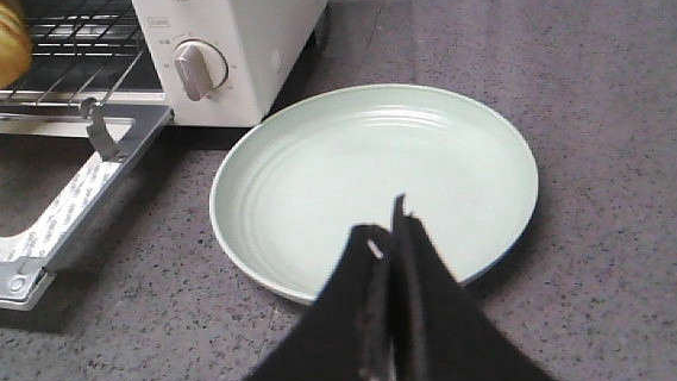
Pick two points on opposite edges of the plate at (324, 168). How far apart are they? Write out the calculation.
Actual size ≈ 19.2 cm
Edge pixels: (211, 210), (535, 168)
Apparent size = √((535 − 211)² + (210 − 168)²) = 327 px
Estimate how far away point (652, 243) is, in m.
0.33
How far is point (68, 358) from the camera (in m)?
0.30
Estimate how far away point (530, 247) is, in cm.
33.3
